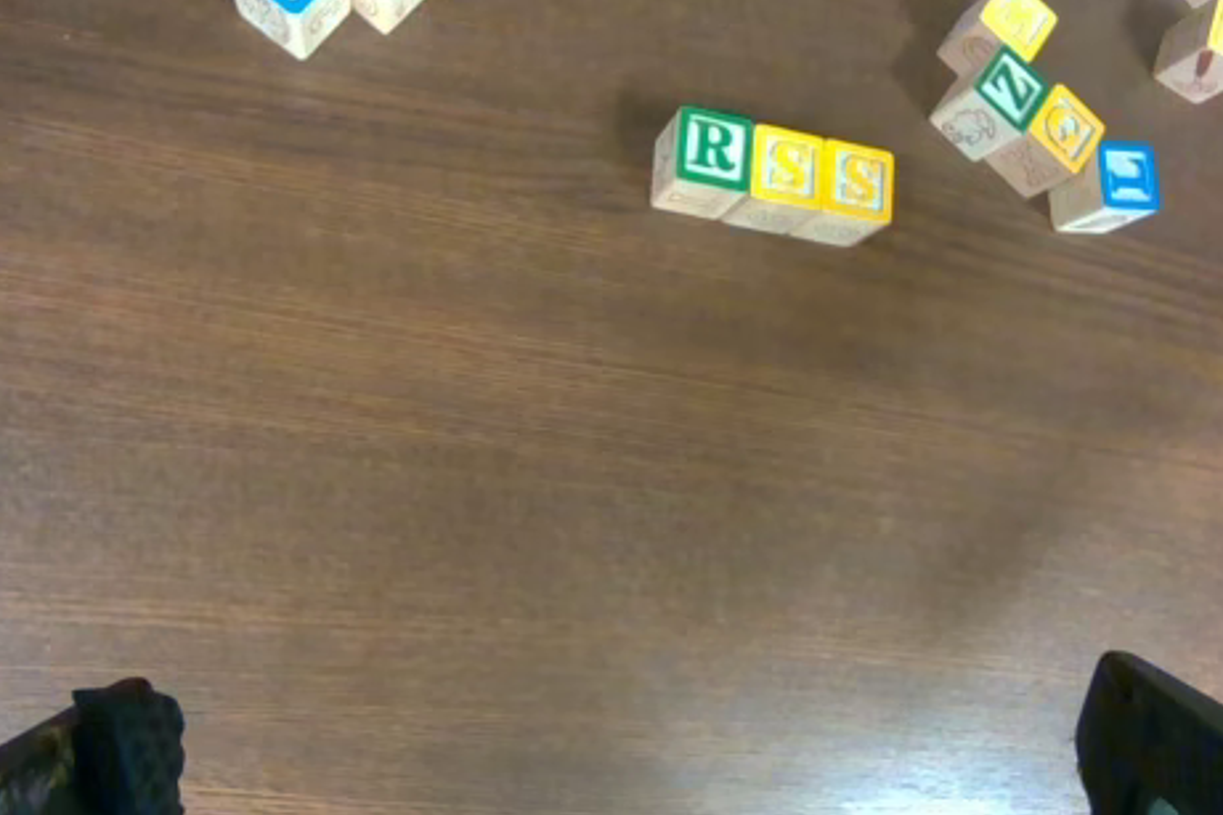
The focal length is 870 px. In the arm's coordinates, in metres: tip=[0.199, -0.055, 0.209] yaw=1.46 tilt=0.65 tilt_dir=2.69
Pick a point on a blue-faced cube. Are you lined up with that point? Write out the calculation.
Blue-faced cube: at (303, 9)
Where the gripper would land if it went straight down: (440, 602)
Offset right in the image ≈ -0.059 m
Offset up in the image ≈ 0.201 m
Image right, in the arm's axes = (cos(yaw), sin(yaw)) = (cos(1.46), sin(1.46)) = (0.111, 0.994)
Image up, in the arm's axes = (-sin(yaw), cos(yaw)) = (-0.994, 0.111)
Move = offset right · image right + offset up · image up = -0.059 · (0.111, 0.994) + 0.201 · (-0.994, 0.111) = (-0.206, -0.036) m
Goal = tip + move = (0.199, -0.055) + (-0.206, -0.036) = (-0.007, -0.091) m
Length of the move = √((-0.206)² + (-0.036)²) = 0.209 m
Lined up (within 0.02 m)? 0.209 ≥ 0.02, so no
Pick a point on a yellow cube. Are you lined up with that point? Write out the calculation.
Yellow cube: at (781, 203)
Where the gripper would land if it went straight down: (440, 602)
Offset right in the image ≈ 0.120 m
Offset up in the image ≈ 0.153 m
Image right, in the arm's axes = (cos(yaw), sin(yaw)) = (cos(1.46), sin(1.46)) = (0.111, 0.994)
Image up, in the arm's axes = (-sin(yaw), cos(yaw)) = (-0.994, 0.111)
Move = offset right · image right + offset up · image up = 0.120 · (0.111, 0.994) + 0.153 · (-0.994, 0.111) = (-0.139, 0.136) m
Goal = tip + move = (0.199, -0.055) + (-0.139, 0.136) = (0.060, 0.081) m
Length of the move = √((-0.139)² + 0.136²) = 0.194 m
Lined up (within 0.02 m)? 0.194 ≥ 0.02, so no
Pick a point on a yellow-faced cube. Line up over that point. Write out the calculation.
Yellow-faced cube: at (1012, 19)
Where the gripper would land if it went straight down: (440, 602)
Offset right in the image ≈ 0.232 m
Offset up in the image ≈ 0.250 m
Image right, in the arm's axes = (cos(yaw), sin(yaw)) = (cos(1.46), sin(1.46)) = (0.111, 0.994)
Image up, in the arm's axes = (-sin(yaw), cos(yaw)) = (-0.994, 0.111)
Move = offset right · image right + offset up · image up = 0.232 · (0.111, 0.994) + 0.250 · (-0.994, 0.111) = (-0.223, 0.258) m
Goal = tip + move = (0.199, -0.055) + (-0.223, 0.258) = (-0.024, 0.203) m
Length of the move = √((-0.223)² + 0.258²) = 0.341 m
Lined up to begin with (within 0.02 m)? 0.341 ≥ 0.02, so no
